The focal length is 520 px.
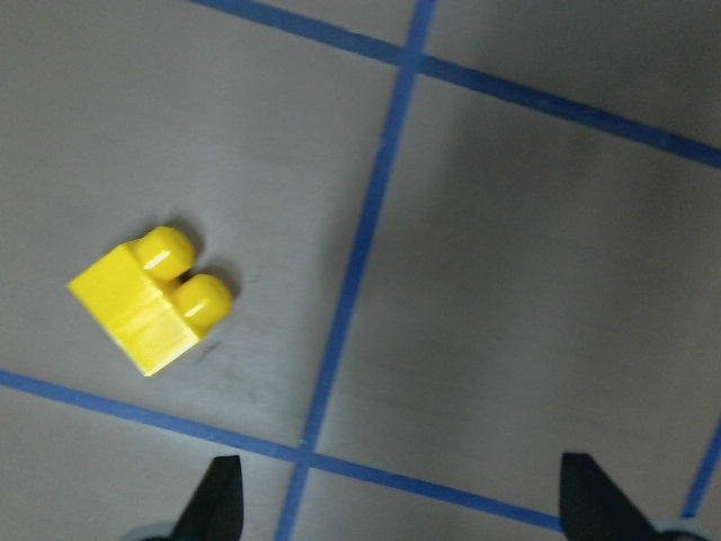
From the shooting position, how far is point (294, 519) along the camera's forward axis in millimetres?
331

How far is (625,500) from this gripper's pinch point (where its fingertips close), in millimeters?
64

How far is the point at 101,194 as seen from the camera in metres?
0.290

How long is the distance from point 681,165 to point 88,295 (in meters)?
0.325

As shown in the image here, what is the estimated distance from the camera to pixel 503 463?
0.323m

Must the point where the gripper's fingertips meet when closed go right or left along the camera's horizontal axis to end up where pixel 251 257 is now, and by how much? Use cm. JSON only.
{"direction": "left", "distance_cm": 7.6}

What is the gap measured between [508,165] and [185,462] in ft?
0.859

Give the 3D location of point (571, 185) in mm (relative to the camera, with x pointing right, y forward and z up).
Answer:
(115, 289, 48)

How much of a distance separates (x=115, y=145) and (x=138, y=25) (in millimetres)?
64

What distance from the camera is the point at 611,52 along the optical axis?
27.5cm

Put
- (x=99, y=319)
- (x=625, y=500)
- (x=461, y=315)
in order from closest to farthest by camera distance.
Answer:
1. (x=625, y=500)
2. (x=99, y=319)
3. (x=461, y=315)

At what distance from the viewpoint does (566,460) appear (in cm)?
14.2

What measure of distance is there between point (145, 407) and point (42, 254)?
0.107 metres

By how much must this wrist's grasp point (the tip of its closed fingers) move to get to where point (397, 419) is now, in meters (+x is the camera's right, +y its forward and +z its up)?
(0.008, 0.157, -0.032)

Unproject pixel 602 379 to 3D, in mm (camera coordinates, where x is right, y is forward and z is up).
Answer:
(143, 312, -64)

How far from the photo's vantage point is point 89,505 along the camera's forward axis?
0.329 m

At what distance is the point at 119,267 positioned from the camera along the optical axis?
26.7 centimetres

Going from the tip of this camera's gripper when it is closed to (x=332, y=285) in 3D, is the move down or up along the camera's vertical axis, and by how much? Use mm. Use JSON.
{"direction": "up", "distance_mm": 50}

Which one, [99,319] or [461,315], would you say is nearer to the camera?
[99,319]

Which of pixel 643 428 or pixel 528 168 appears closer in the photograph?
pixel 528 168

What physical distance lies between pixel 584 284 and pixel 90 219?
0.282 meters

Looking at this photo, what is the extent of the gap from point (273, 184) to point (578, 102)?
0.560 ft

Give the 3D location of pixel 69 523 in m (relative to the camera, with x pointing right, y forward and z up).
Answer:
(-0.188, 0.332, -0.160)

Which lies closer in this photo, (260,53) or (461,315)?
(260,53)

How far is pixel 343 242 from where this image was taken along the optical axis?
29.5cm

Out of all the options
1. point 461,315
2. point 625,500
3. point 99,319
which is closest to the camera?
point 625,500

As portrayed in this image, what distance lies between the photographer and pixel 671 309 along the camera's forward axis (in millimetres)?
304
